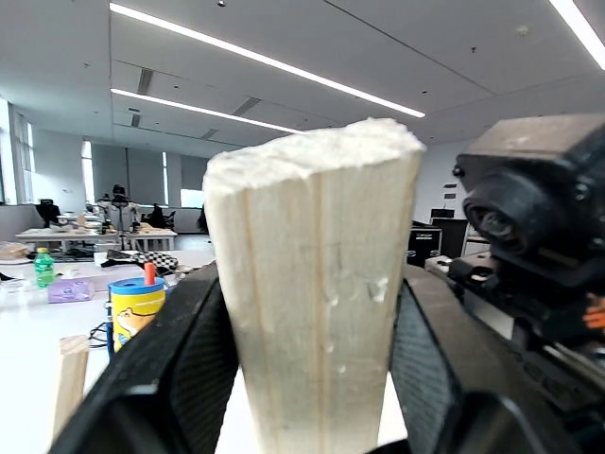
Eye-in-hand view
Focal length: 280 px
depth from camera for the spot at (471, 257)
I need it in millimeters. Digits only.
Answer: 154
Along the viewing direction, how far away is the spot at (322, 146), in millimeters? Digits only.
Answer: 62
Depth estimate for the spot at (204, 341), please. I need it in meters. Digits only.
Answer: 0.061
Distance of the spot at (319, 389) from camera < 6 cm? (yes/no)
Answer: no
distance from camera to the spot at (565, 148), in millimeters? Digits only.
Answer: 99
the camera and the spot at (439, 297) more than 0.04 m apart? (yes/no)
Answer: yes
